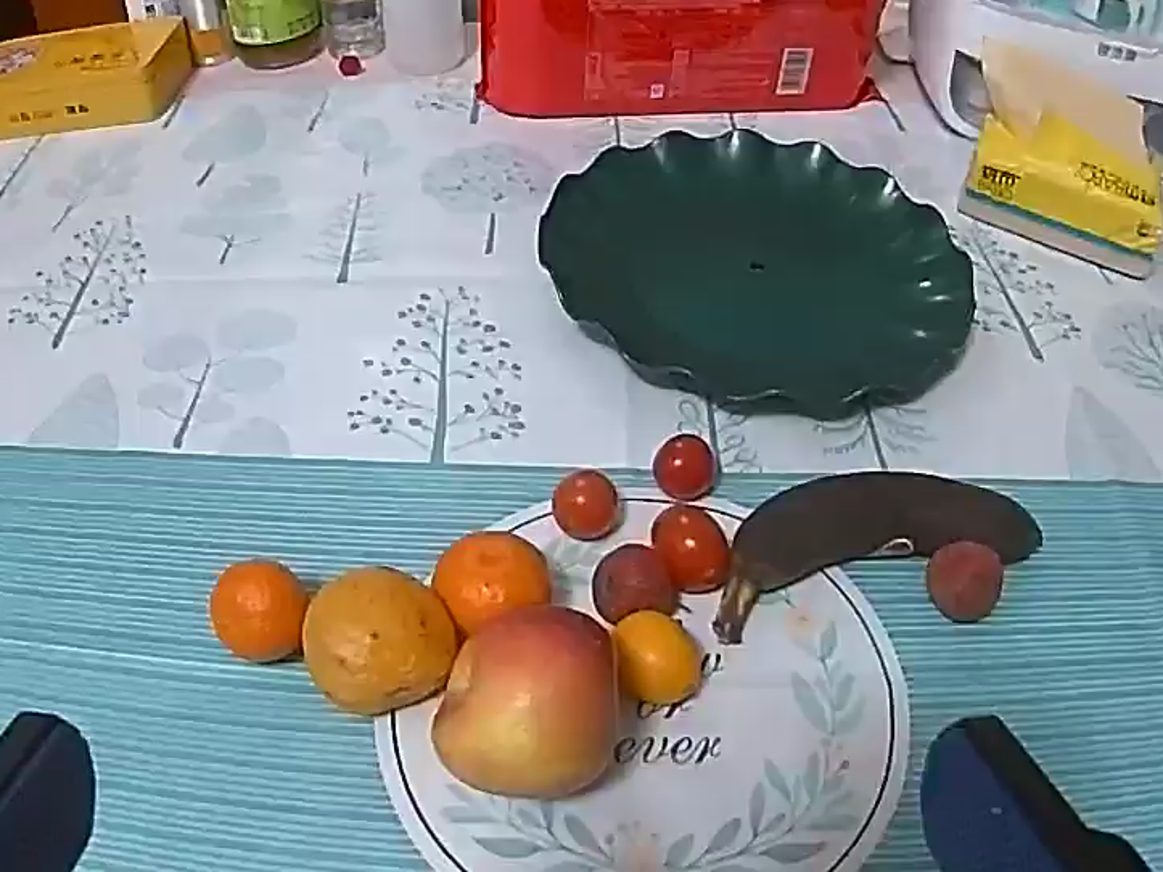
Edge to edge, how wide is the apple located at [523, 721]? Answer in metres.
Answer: Around 0.058 m across.
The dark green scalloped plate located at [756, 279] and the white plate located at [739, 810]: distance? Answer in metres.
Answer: Around 0.304 m.
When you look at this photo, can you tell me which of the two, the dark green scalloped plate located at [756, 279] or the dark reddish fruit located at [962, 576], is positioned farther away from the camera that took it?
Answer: The dark green scalloped plate is the farther one.
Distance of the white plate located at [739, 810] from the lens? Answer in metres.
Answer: The camera is 0.331 m from the white plate located at [739, 810].
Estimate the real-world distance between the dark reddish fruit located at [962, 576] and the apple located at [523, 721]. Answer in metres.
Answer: Straight line: 0.194 m.
